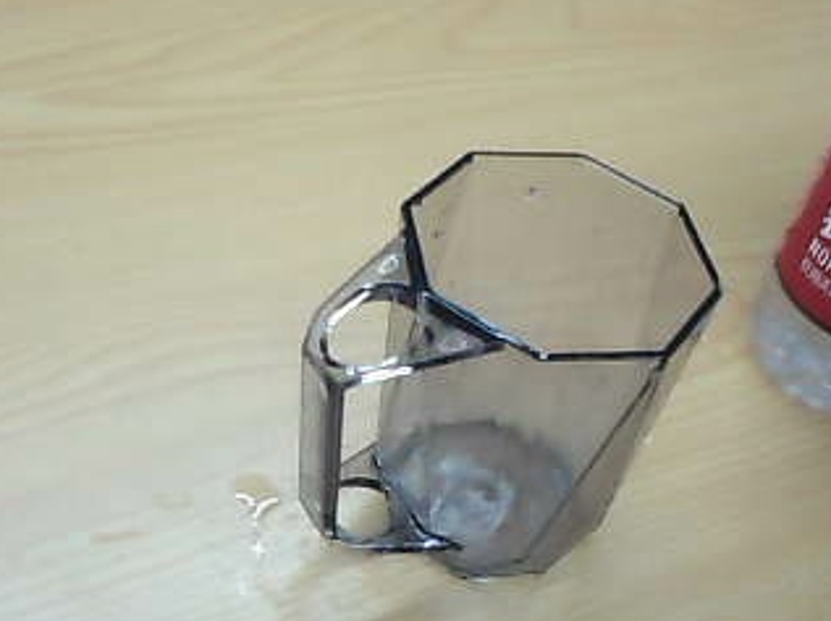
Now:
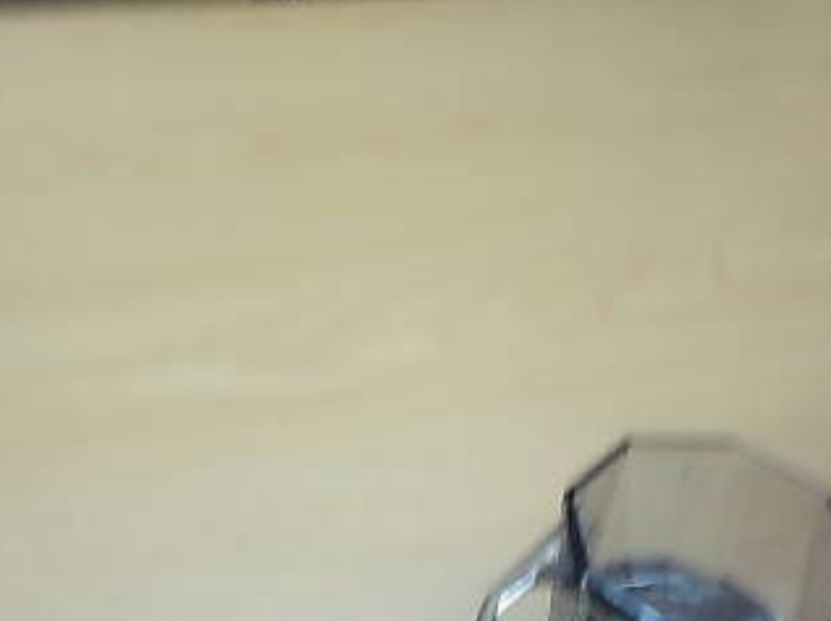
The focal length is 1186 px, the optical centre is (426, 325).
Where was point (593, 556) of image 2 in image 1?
[433, 268]
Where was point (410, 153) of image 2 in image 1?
out of view
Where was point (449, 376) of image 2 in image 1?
[286, 110]
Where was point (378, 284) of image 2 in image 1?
[207, 13]
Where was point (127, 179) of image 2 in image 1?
out of view
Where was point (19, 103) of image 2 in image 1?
out of view
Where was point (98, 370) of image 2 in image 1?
out of view
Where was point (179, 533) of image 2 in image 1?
out of view
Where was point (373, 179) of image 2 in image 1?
out of view
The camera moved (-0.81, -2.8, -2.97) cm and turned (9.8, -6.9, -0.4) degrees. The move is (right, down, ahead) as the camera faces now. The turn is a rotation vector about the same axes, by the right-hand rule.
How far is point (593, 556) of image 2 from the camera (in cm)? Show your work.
Same point in image 1: (433, 268)
Lens distortion: small
With the camera's turn undone = (433, 268) rotated by (-9.8, 6.9, 0.4) degrees = (577, 473)
Disparity in y = 473 - 556 = -83 px
Pixels from centre = 473 - 325 = 148 px
Depth = (focal length * move down - pixels from centre * move ahead) / disparity = (1186 * (-2.8) - 148 * (-2.97)) / (-83) = (-3320.8 - (-439.56)) / (-83) = -2881.24 / (-83) = 34.7 cm
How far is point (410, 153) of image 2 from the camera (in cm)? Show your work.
Same point in image 1: out of view, so can't triangulate
Depth by eye ≈ 73.9 cm
